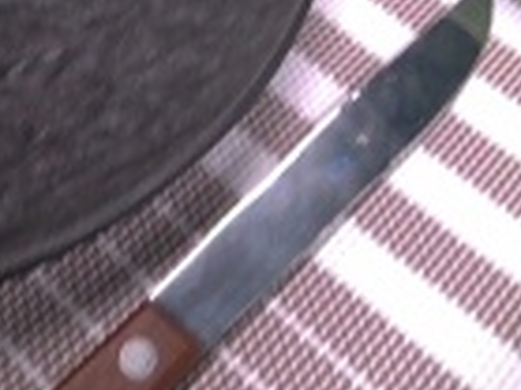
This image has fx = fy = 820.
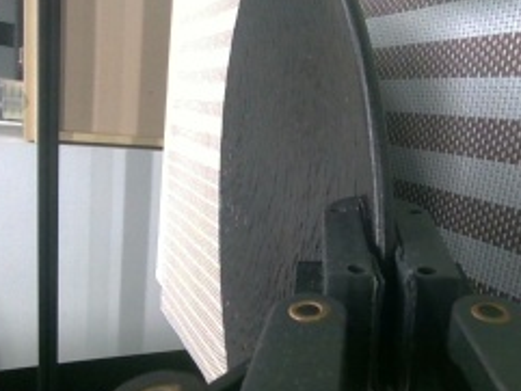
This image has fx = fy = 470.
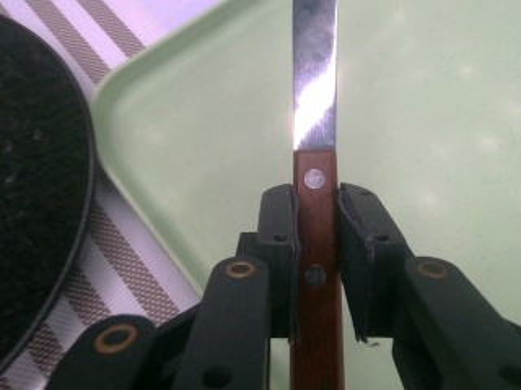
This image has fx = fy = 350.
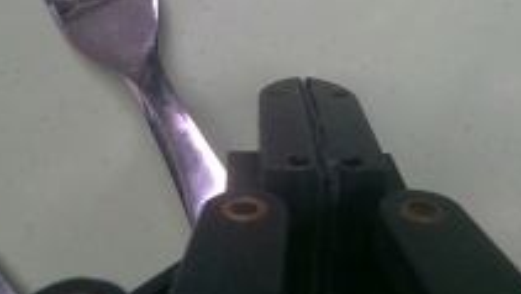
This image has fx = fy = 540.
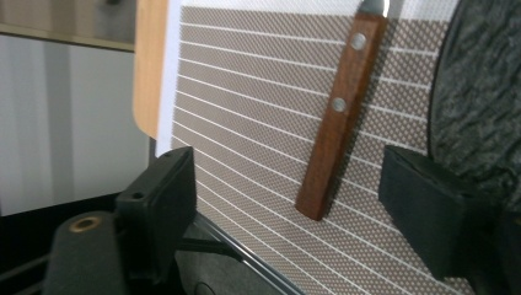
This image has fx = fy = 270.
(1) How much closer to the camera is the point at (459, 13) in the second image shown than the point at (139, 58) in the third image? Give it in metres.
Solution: 0.05
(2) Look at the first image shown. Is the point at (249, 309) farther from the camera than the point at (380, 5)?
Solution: No
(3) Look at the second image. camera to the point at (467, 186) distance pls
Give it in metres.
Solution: 0.13
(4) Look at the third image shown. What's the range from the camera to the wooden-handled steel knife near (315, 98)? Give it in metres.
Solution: 0.10
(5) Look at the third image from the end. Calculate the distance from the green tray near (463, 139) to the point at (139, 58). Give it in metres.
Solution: 0.17
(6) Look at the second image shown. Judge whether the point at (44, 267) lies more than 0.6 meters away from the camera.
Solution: Yes
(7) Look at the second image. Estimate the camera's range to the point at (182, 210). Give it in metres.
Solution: 0.40
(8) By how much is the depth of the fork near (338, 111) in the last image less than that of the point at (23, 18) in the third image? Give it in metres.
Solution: 0.09
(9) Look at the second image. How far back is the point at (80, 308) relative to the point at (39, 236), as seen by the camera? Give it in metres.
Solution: 0.34
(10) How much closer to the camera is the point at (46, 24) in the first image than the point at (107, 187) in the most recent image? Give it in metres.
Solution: 1.06
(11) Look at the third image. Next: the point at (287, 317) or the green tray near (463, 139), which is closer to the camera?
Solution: point at (287, 317)
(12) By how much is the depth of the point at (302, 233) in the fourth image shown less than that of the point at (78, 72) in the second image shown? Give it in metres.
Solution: 1.33
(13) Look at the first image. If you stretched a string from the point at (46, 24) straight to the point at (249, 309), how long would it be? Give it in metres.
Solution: 0.07
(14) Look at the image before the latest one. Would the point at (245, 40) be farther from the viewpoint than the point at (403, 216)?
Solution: Yes
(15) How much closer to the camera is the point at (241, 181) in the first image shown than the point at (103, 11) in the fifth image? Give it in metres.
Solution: 1.27
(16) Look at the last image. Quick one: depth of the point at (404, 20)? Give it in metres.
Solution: 0.11
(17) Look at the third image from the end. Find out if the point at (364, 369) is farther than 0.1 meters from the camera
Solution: Yes
